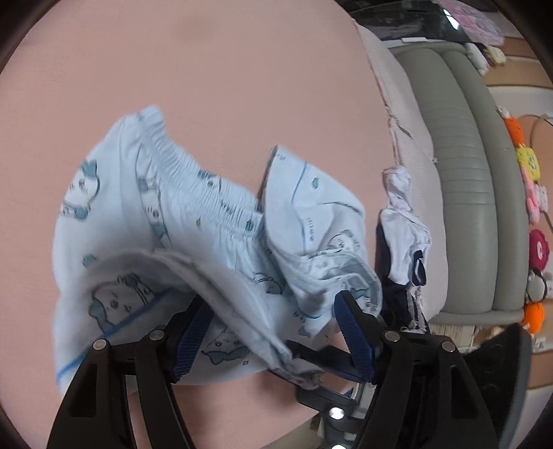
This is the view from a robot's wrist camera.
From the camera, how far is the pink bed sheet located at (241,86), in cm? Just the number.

16.3

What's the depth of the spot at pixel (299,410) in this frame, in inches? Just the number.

8.0

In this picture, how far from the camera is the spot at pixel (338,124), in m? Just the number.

0.271

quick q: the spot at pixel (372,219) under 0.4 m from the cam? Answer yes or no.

yes

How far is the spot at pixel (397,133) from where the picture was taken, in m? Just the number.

0.468

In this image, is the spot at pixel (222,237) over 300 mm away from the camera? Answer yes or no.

no

